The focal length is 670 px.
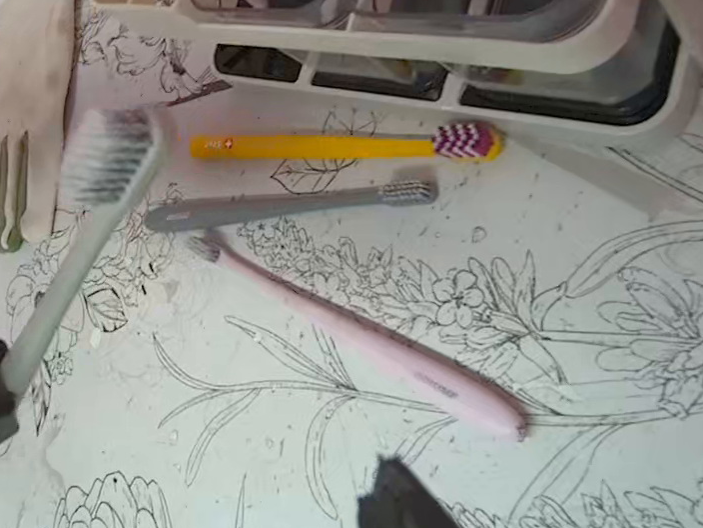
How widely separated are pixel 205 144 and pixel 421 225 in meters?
0.138

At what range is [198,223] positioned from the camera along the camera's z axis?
1.273 feet

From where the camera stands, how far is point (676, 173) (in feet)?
0.944

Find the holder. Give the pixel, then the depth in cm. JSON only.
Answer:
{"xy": [390, 25], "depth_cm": 23.8}

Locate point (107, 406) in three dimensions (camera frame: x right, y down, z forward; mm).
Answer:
(-150, 84, 414)

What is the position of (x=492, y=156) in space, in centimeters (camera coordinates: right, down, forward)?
(5.6, -4.4, 31.2)

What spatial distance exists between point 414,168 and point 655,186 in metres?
0.091

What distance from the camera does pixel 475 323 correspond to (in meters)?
0.315

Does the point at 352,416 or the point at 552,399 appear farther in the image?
the point at 352,416

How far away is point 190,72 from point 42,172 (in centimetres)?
14.9

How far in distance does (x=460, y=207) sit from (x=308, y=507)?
14.4 centimetres

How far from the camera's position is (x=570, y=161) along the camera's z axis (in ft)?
1.000

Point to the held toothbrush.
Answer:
(70,282)

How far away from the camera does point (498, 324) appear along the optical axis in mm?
311

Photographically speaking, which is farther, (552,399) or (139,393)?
(139,393)

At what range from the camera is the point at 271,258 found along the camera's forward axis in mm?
370

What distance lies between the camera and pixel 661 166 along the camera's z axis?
0.290m

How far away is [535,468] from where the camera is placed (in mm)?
299

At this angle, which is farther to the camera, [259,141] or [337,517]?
[259,141]
